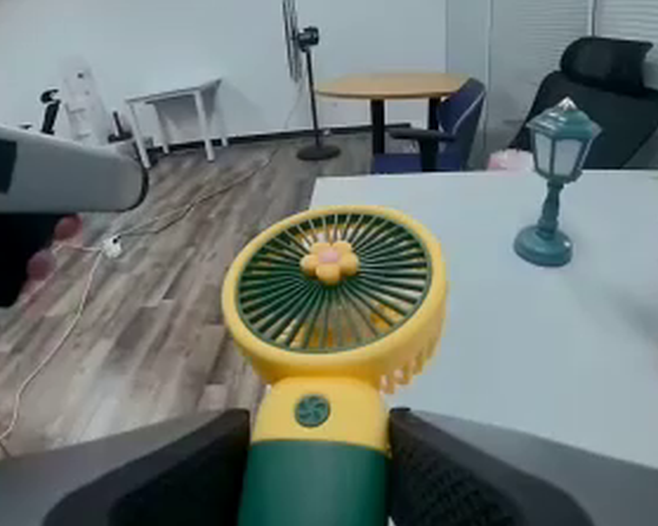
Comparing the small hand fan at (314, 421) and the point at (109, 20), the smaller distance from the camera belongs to the small hand fan at (314, 421).
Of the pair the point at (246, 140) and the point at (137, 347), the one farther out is the point at (246, 140).
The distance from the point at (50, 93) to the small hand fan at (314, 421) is 4.46 m.
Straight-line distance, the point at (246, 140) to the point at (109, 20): 1.95 m.
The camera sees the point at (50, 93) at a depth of 2.93 m.
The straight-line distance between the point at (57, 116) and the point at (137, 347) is 3.65 m.
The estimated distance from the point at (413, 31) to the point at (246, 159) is 2.00 m.
